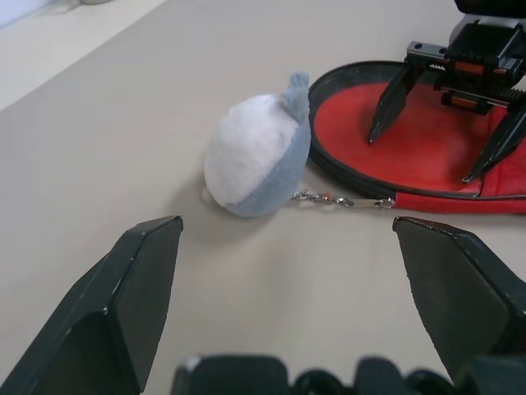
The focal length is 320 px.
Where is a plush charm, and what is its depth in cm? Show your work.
Position in the image: (255, 164)
Edges: (241, 215), (274, 93)
Size in pixels = sqrt((274 - 241)**2 + (215 - 93)**2) = 126 px
Physical size ~ 8.1 cm
Depth = focal length * physical size / size in pixels = 320 * 8.1 / 126 = 20.6 cm
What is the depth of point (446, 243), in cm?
7.6
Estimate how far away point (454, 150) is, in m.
0.25
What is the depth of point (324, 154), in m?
0.25
